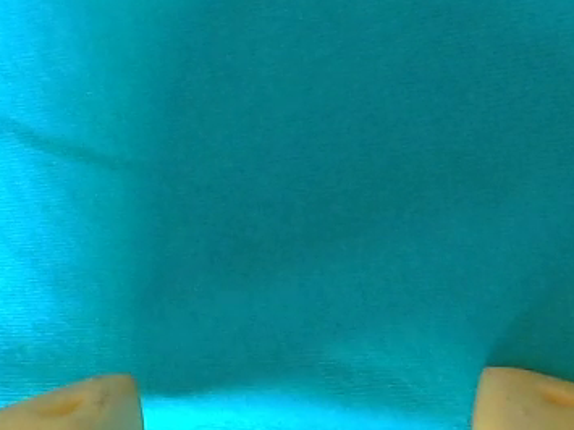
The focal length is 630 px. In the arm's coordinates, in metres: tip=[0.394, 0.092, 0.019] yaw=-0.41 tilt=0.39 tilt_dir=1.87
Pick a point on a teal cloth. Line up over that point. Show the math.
Teal cloth: pixel (290, 97)
Spot straight below the gripper: (315, 395)
Gap right in the image ≈ -0.004 m
Gap up in the image ≈ 0.044 m
Image right, in the arm's axes = (cos(yaw), sin(yaw)) = (cos(-0.41), sin(-0.41)) = (0.917, -0.399)
Image up, in the arm's axes = (-sin(yaw), cos(yaw)) = (0.399, 0.917)
Move = gap right * image right + gap up * image up = -0.004 * (0.917, -0.399) + 0.044 * (0.399, 0.917) = (0.014, 0.042) m
Target = tip + move = (0.394, 0.092) + (0.014, 0.042) = (0.408, 0.134) m
Distance to move = sqrt(0.014^2 + 0.042^2) = 0.044 m
Lined up to begin with (within 0.02 m)? 0.044 >= 0.02, so no
